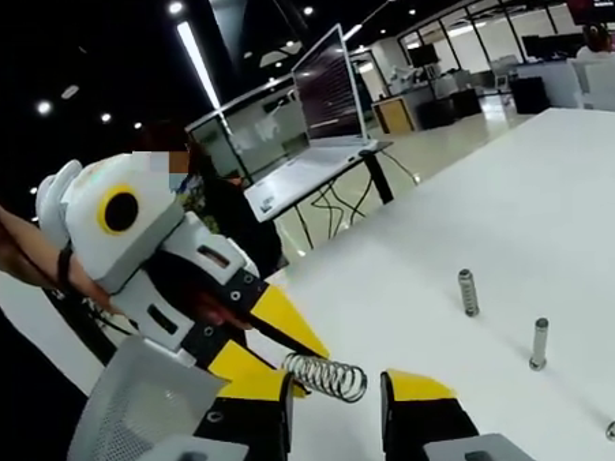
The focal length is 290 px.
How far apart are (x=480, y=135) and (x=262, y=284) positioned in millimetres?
3880

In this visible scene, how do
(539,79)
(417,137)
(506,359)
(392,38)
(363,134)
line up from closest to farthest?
1. (506,359)
2. (363,134)
3. (539,79)
4. (417,137)
5. (392,38)

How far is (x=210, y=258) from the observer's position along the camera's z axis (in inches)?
6.79

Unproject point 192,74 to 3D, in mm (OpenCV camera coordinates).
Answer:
(-2042, -2739, 4246)

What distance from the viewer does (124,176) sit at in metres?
0.133

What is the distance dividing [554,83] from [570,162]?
4.075 meters

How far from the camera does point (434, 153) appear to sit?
3218 mm

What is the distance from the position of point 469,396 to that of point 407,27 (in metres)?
6.550

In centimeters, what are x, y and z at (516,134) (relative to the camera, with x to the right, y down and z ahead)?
(59.9, -29.6, 65.0)

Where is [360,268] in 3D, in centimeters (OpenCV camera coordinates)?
(8.6, 6.1, 45.9)

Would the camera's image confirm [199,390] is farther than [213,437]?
Yes

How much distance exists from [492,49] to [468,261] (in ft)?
19.539

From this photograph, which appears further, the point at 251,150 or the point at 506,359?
the point at 251,150

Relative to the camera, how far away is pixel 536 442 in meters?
0.116

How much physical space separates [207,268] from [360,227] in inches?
18.24

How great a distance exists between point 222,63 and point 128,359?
5273 millimetres

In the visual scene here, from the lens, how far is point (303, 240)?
8.747ft

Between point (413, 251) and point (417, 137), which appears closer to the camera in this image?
point (413, 251)

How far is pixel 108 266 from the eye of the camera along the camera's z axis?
138 millimetres

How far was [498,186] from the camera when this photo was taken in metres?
0.460

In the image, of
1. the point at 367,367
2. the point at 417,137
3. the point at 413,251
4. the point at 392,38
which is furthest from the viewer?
the point at 392,38

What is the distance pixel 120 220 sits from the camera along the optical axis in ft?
0.446

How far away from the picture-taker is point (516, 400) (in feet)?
0.519
